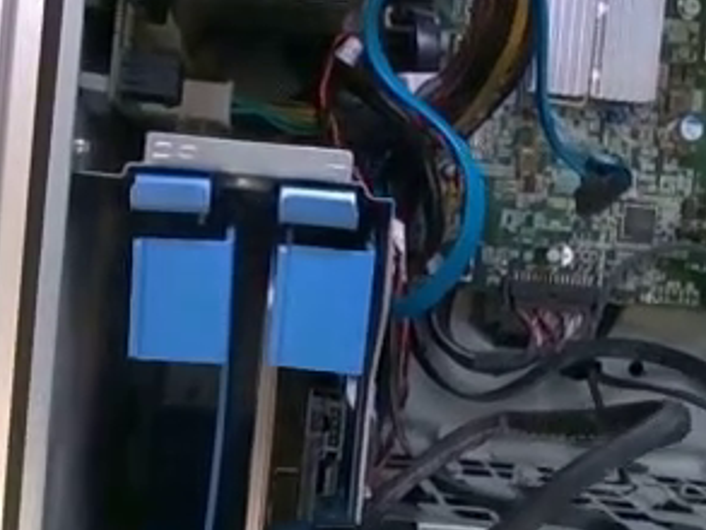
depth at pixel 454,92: 285 mm.
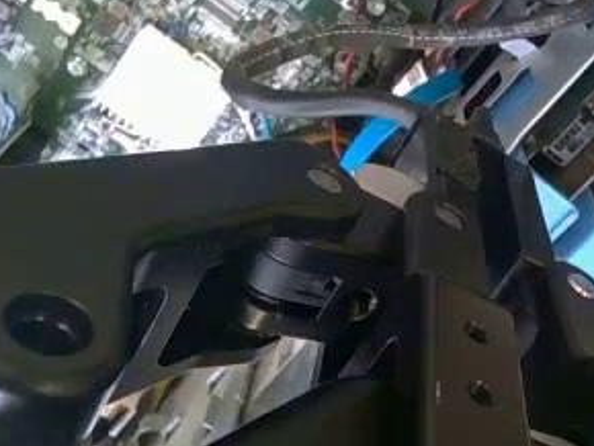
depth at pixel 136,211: 89 mm.
